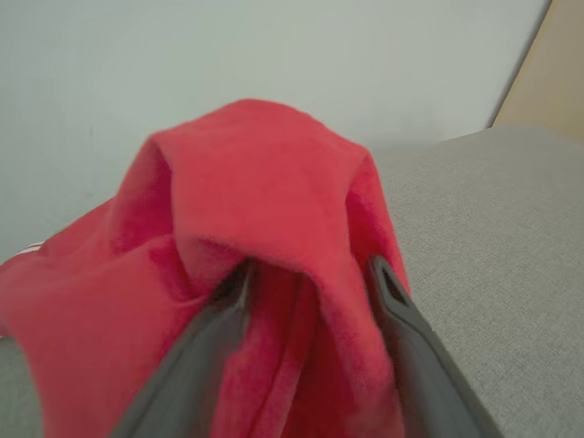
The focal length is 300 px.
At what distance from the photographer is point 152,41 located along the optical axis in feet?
1.292

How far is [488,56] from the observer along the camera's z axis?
643mm

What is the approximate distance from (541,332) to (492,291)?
4.1 cm

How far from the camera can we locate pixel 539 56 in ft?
2.192

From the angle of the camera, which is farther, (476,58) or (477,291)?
(476,58)

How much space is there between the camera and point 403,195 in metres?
0.307

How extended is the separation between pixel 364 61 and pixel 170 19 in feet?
1.048

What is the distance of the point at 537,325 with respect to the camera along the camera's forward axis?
18.5cm

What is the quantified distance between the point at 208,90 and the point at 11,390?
409mm

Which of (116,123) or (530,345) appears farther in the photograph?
(116,123)

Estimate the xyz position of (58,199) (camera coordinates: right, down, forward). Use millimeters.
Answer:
(-332, -27, 445)

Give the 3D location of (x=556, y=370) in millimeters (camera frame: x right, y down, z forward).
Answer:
(161, 92, 159)

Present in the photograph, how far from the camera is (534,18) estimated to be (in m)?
0.630

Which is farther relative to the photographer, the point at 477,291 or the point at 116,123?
the point at 116,123

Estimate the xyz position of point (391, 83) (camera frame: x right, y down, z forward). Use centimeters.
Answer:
(19.5, -26.5, 59.1)

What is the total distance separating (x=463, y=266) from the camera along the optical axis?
229mm

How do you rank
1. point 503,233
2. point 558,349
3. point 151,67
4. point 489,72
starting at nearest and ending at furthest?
point 558,349 < point 503,233 < point 151,67 < point 489,72

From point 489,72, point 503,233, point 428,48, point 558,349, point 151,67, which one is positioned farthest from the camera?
point 489,72

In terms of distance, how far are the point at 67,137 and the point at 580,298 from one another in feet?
1.882

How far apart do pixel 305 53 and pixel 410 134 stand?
32.3cm

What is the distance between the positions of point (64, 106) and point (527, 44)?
3.002 ft

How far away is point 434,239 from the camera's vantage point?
0.829ft

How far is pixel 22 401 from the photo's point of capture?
16.1 centimetres
